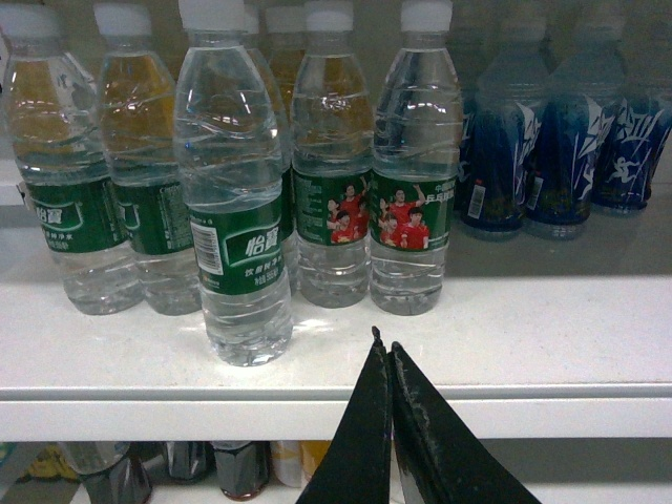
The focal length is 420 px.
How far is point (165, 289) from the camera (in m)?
0.334
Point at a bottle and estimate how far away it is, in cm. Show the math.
Position in the image: (55, 133)
Endpoints: (19, 168), (102, 148)
Span in pixels = √((102 - 19)² + (168 - 148)²) = 85 px
True span ≈ 5.6 cm
Depth = focal length · true span / span in pixels = 420 · 5.6 / 85 = 27.7 cm
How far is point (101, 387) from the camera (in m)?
0.282
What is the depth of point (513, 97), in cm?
39.3
